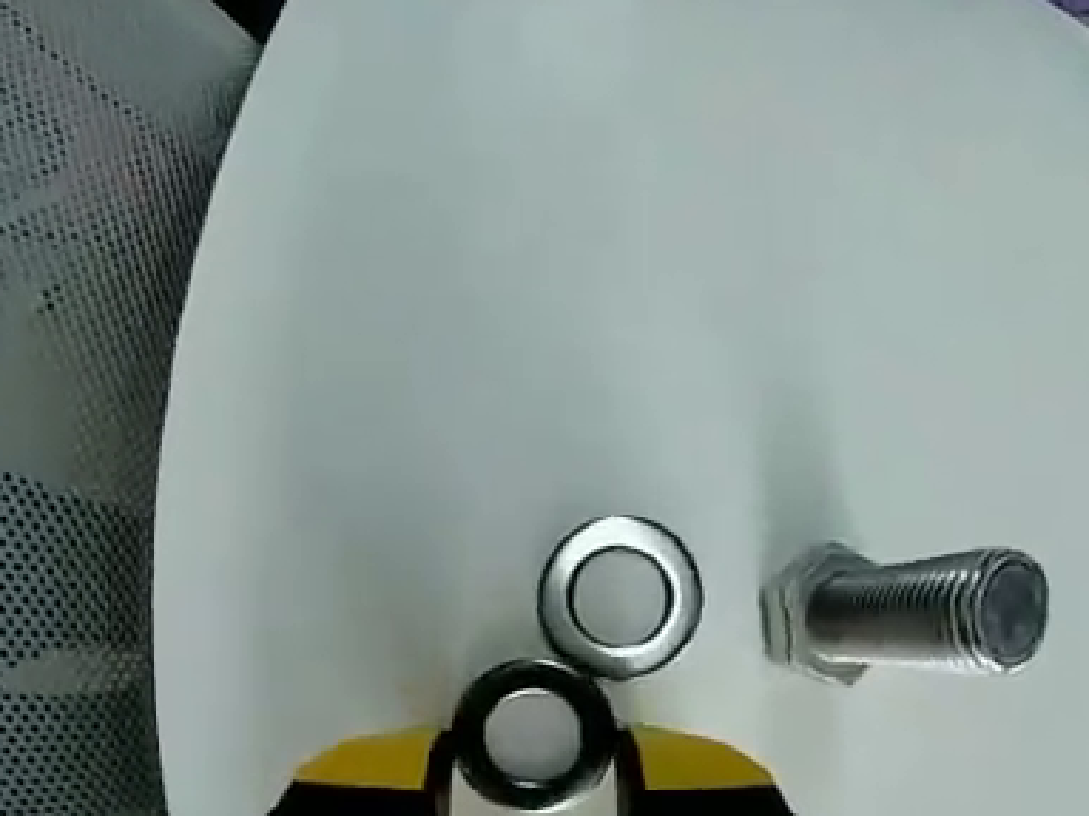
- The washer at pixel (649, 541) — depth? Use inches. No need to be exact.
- 5 inches.
